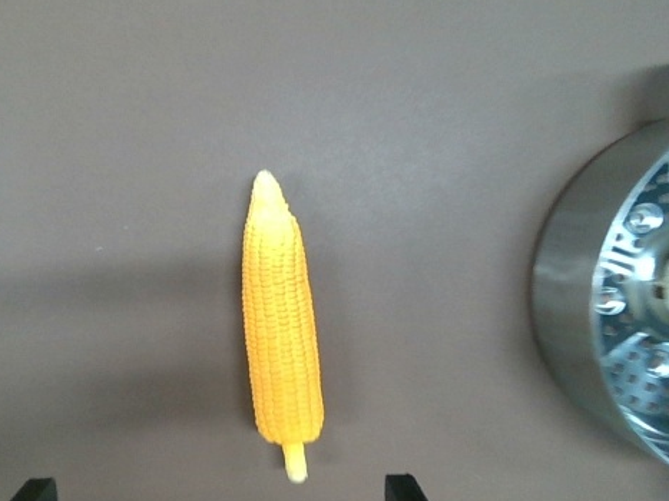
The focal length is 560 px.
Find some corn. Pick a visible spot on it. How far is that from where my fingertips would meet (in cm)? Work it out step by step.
Where the fingertips would meet: pixel (223, 484), depth ≈ 16.4 cm
Corn: pixel (282, 358), depth ≈ 35.6 cm
Ahead = object depth - fingertip depth = 35.6 - 16.4 = 19.2 cm
Right of the fingertips ≈ 2.5 cm
Down from the fingertips ≈ -1.1 cm
Distance = √(ahead² + right² + down²) = √(19.2² + 2.5² + (-1.1)²) = 19.4 cm
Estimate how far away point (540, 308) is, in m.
0.362
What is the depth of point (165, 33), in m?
0.371
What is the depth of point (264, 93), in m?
0.374
